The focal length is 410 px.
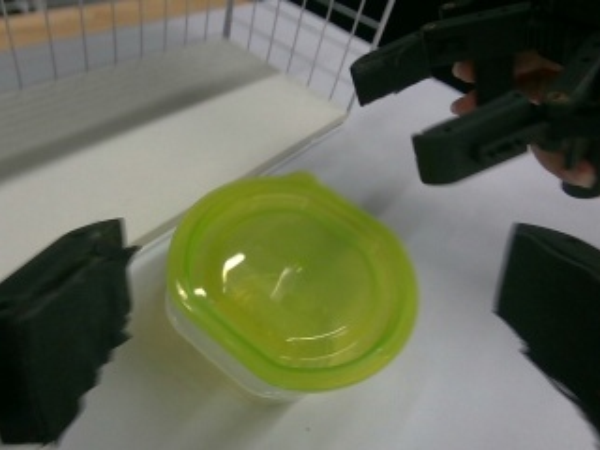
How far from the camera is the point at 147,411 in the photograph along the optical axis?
0.171 m

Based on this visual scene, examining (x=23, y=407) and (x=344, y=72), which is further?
(x=344, y=72)

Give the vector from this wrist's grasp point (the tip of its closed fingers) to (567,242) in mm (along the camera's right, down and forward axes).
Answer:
(49, -3, -30)

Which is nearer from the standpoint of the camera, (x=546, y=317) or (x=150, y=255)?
(x=546, y=317)

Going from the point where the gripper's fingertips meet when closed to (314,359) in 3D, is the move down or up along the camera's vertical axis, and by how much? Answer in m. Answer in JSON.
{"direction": "down", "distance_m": 0.042}

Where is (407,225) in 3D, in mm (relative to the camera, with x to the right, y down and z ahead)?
(79, 1, 304)

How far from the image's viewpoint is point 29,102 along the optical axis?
258mm

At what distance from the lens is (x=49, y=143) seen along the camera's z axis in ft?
0.785

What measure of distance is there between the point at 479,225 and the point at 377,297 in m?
0.188

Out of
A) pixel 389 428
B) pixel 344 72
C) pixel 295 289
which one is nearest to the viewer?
pixel 295 289

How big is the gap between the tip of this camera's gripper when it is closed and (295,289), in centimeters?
6.2

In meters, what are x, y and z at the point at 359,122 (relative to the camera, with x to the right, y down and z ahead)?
(0.055, -0.096, 0.385)

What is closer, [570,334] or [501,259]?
[570,334]

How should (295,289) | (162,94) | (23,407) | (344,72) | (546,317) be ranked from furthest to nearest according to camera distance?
(344,72) > (162,94) > (295,289) > (546,317) > (23,407)

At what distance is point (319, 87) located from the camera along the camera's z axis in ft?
1.320

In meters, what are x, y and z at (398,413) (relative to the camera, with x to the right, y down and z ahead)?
(0.048, 0.093, 0.204)

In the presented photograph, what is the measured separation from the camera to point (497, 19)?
0.188m

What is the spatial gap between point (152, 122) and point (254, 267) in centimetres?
16.4

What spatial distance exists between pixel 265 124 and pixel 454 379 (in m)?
0.217

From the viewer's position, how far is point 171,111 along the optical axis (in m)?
0.294

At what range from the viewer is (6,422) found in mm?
59

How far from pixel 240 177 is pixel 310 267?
11.2 cm

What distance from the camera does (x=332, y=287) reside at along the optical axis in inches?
6.95

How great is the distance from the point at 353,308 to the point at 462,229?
0.182m

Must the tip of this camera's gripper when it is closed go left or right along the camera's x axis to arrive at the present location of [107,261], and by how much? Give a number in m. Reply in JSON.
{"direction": "left", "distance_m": 0.041}

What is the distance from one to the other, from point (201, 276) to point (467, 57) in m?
0.164

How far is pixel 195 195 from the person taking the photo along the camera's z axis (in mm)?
245
